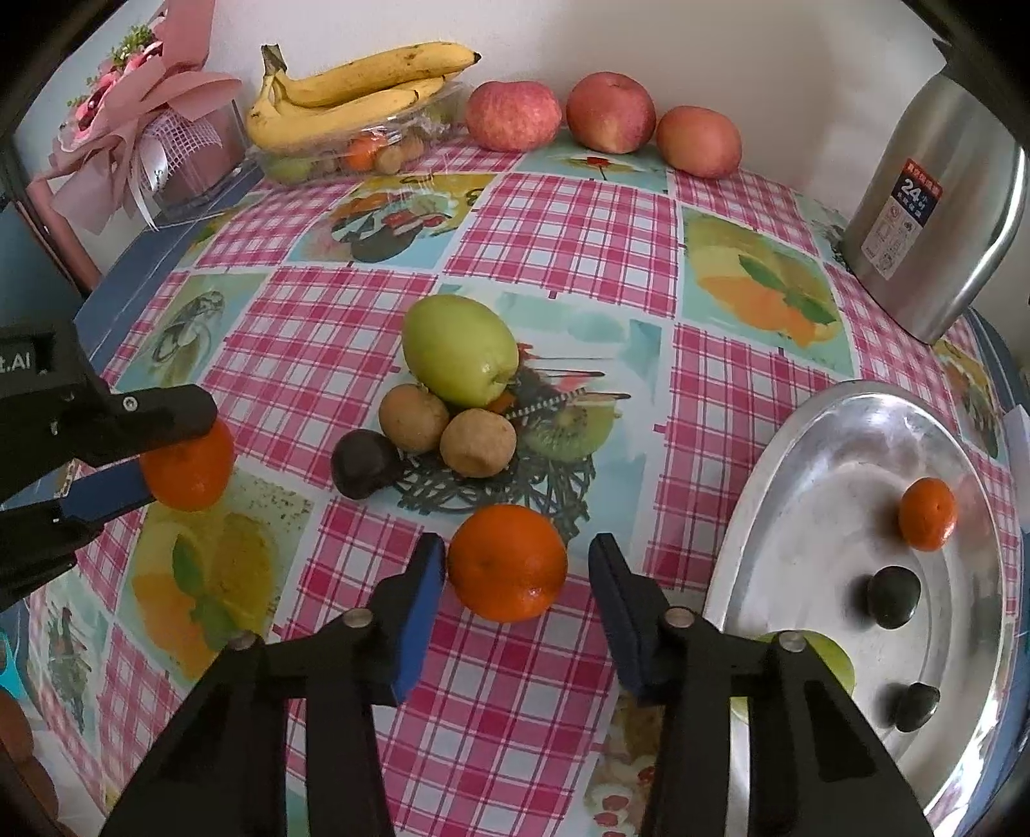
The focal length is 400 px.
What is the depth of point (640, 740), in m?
0.10
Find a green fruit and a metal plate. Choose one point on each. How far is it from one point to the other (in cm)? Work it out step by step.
Green fruit: pixel (459, 347), depth ≈ 13.5 cm
Metal plate: pixel (813, 527), depth ≈ 13.0 cm
Gap across the image ≈ 16.2 cm
Depth gap = 13.5 - 13.0 = 0.5 cm
Distance = √(gap across the image² + depth gap²) = √(16.2² + 0.5²) = 16.2 cm
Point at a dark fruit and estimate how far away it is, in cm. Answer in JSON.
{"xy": [366, 460], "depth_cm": 13.5}
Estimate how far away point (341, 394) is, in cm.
16.7
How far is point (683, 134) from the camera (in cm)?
21.5
